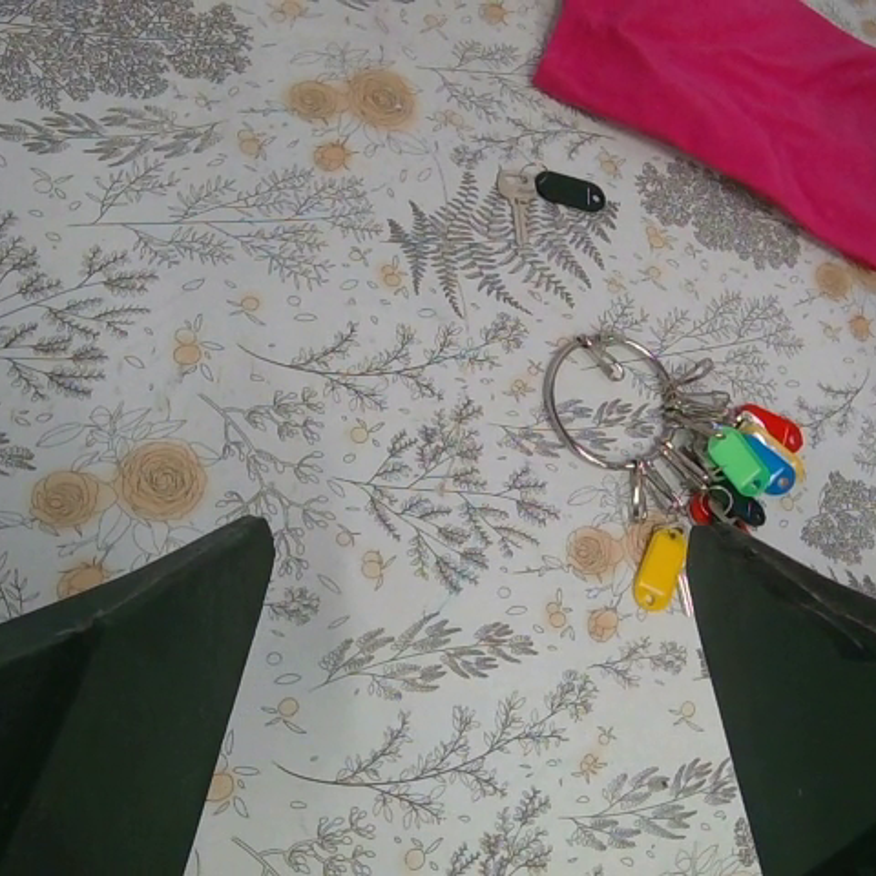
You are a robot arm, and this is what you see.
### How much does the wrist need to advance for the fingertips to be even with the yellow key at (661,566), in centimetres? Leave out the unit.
12.0

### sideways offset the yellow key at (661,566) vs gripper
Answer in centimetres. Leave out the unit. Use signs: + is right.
+9.7

